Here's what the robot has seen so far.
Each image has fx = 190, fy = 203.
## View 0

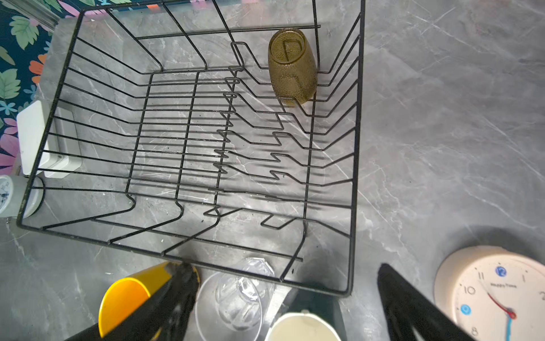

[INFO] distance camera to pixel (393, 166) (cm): 29
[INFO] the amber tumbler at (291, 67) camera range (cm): 24
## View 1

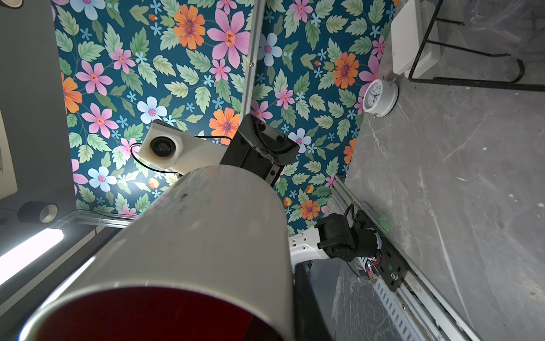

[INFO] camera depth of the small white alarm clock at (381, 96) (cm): 48
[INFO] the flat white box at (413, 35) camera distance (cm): 39
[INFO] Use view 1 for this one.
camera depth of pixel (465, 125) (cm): 32
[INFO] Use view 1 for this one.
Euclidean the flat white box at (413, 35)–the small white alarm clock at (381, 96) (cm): 13
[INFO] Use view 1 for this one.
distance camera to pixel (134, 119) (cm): 64
